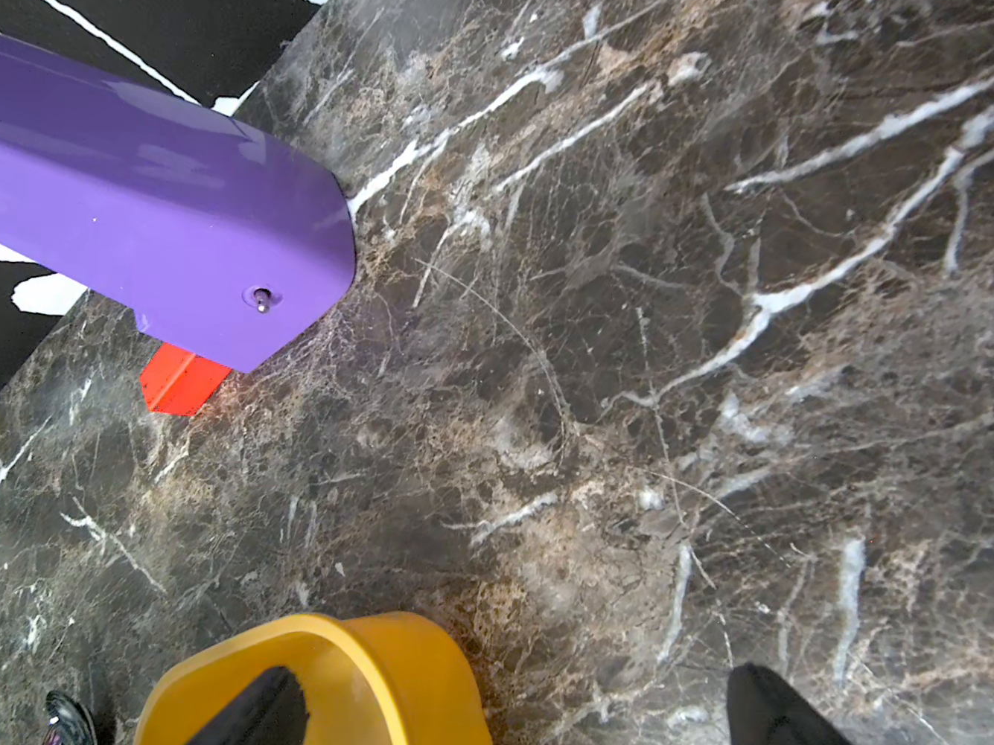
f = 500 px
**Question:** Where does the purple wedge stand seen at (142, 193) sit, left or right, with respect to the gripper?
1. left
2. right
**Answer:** 1

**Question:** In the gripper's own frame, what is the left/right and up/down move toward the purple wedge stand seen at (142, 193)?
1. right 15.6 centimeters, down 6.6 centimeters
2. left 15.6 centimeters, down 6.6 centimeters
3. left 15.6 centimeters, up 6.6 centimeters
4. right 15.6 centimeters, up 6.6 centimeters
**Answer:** 3

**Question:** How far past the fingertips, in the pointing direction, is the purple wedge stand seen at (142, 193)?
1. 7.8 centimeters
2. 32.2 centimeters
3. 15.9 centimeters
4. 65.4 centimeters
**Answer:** 3

